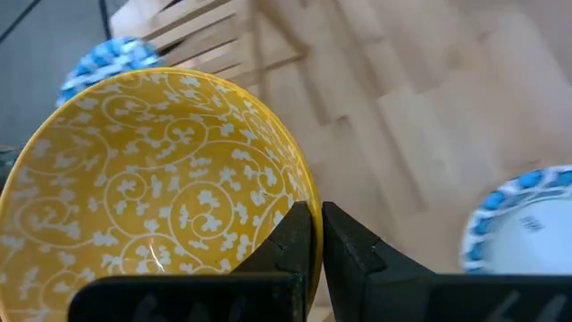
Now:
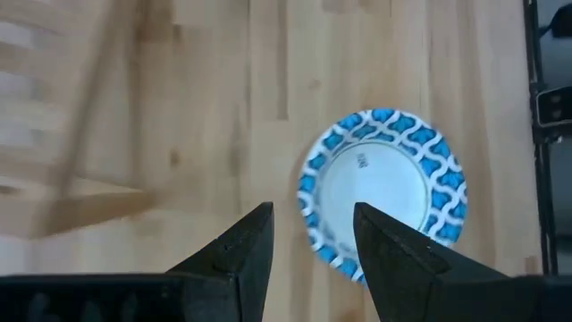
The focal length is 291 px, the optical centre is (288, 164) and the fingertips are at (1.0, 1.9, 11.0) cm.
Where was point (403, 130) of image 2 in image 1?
[568, 183]
